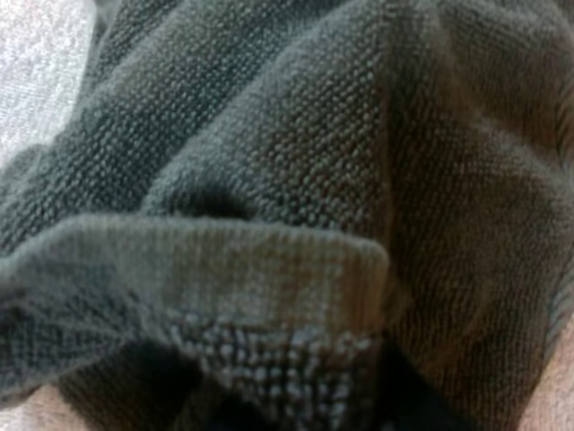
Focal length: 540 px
<question>Guess how far the spot at pixel (314, 179) is from the lens. Report lengths in metres. Reply in plain English.</question>
<answer>The depth of the spot at pixel (314, 179) is 0.101 metres.</answer>
<question>Please determine whether the spot at pixel (505, 299) is closer to the camera than the spot at pixel (128, 191). True or false?</question>
<answer>false</answer>
<question>Tell me which of the spot at pixel (473, 363) and the spot at pixel (142, 171) sits nearer to the lens. Reply in plain English.</question>
<answer>For the spot at pixel (473, 363) versus the spot at pixel (142, 171), closer to the camera is the spot at pixel (142, 171).</answer>
<question>More than 0.055 metres between the camera and the spot at pixel (155, 111)? True or false?</question>
<answer>true</answer>
<question>How far from the camera would you say the spot at pixel (440, 113) is? Report lengths in metres. Reply in plain English.</question>
<answer>The range from the camera to the spot at pixel (440, 113) is 0.134 metres.</answer>
<question>Estimate the true distance between the spot at pixel (155, 111) and the spot at pixel (128, 191). Report lengths in metres. Reply in plain English.</question>
<answer>The spot at pixel (155, 111) and the spot at pixel (128, 191) sit about 0.018 metres from each other.</answer>
<question>I need the actual distance from the spot at pixel (314, 179) to the spot at pixel (142, 171), not the on-screen one. Report lengths in metres. Reply in plain English.</question>
<answer>The vector from the spot at pixel (314, 179) to the spot at pixel (142, 171) has a length of 0.038 metres.</answer>
